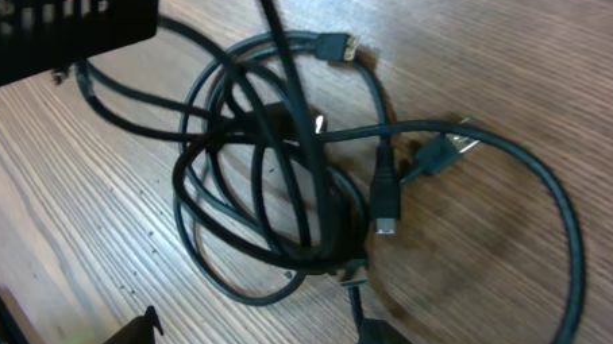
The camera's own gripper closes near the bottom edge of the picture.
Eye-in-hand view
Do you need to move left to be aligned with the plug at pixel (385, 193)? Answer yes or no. no
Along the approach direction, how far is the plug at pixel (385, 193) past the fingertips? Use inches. about 4.9 inches
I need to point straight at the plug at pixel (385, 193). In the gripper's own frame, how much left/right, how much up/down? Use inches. right by 2.4 inches / down by 1.0 inches
